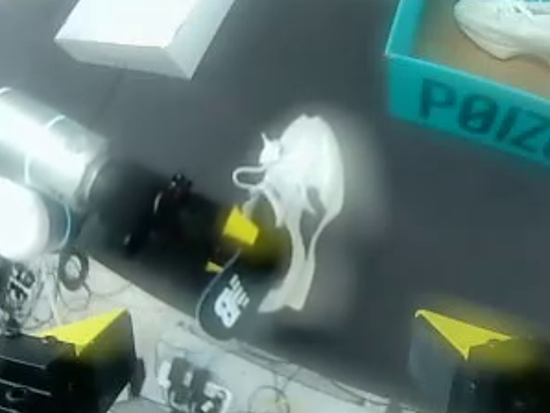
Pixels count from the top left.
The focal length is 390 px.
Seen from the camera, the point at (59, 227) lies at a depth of 44.2 centimeters.
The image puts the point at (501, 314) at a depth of 45.9 centimeters.
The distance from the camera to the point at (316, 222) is 53.9 centimeters.
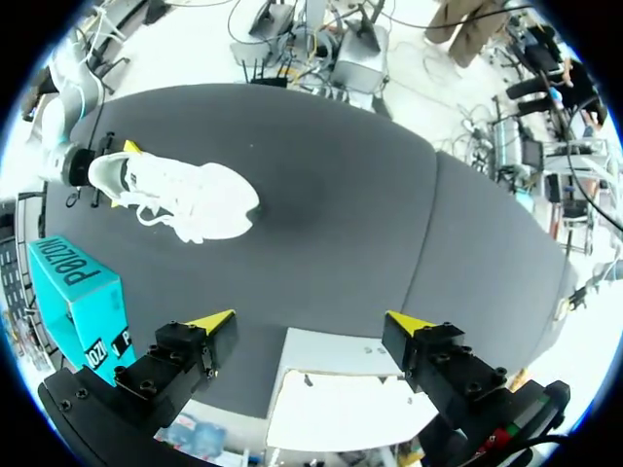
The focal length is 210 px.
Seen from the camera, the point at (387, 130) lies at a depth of 29.3 centimeters.
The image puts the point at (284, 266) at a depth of 30.8 centimeters.
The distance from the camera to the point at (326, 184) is 29.8 centimeters.
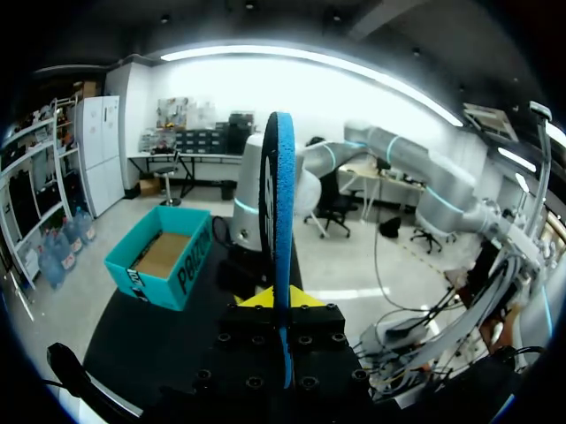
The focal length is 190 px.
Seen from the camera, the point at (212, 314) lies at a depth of 50.0 centimeters.
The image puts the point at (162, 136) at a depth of 262.5 centimeters.
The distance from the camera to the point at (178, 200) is 264.3 centimeters.
